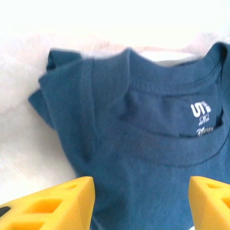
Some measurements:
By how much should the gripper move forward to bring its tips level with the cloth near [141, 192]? Approximately 2.2cm
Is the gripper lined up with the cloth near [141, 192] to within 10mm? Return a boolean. False
